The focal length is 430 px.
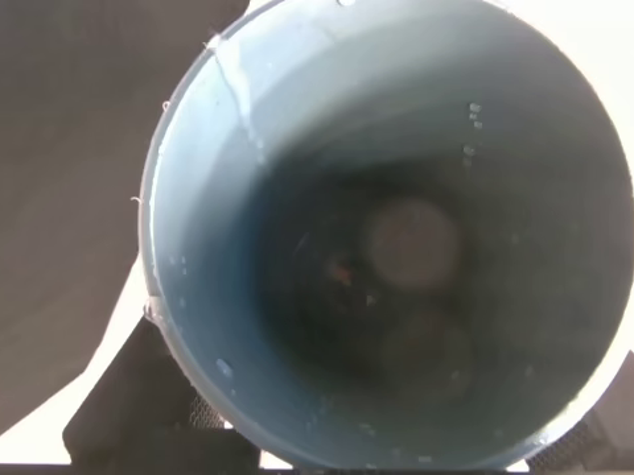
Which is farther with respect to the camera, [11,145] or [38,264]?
[38,264]

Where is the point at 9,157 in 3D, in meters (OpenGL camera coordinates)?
(-0.196, 0.051, -0.279)

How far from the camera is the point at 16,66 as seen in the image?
0.240 metres

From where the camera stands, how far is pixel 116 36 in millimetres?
285

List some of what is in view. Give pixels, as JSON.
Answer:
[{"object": "mint-green cup", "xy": [308, 158]}]

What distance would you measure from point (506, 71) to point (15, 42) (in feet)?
0.836

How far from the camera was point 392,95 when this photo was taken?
0.105 metres

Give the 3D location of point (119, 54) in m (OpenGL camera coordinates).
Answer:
(-0.135, 0.125, -0.297)

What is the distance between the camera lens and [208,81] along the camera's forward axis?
76 mm

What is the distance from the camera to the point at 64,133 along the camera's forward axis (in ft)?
0.998

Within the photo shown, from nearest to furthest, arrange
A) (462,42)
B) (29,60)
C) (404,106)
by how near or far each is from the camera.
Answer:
(462,42) → (404,106) → (29,60)

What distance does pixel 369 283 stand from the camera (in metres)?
0.163

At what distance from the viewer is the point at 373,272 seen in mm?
163

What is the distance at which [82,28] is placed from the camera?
0.258 meters

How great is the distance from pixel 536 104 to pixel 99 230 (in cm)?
32.5

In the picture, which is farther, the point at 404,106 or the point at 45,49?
the point at 45,49

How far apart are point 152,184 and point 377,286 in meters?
0.108

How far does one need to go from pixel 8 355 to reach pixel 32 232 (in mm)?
91
